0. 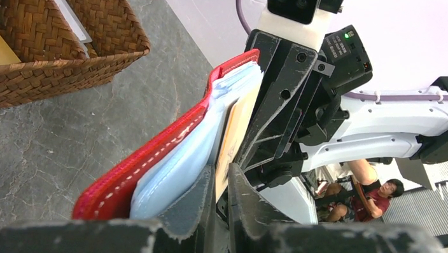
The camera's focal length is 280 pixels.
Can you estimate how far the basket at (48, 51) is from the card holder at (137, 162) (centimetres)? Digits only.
21.2
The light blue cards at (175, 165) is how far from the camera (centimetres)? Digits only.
10.4
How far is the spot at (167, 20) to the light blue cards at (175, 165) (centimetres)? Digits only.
53.7
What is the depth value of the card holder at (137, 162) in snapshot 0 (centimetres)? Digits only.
9.8
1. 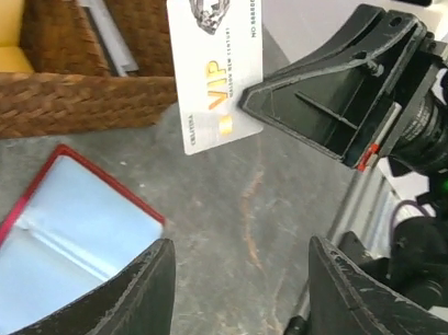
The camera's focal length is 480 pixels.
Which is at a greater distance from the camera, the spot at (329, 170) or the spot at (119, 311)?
spot at (329, 170)
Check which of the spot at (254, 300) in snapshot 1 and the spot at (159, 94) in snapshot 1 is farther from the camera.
spot at (254, 300) in snapshot 1
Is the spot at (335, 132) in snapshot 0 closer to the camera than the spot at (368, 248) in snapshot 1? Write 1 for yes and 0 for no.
1
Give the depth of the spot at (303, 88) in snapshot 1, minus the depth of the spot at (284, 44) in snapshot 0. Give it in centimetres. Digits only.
6.4
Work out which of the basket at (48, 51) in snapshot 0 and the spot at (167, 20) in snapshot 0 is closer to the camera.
basket at (48, 51) in snapshot 0
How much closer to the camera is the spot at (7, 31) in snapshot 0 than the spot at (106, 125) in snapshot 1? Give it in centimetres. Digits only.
13.1
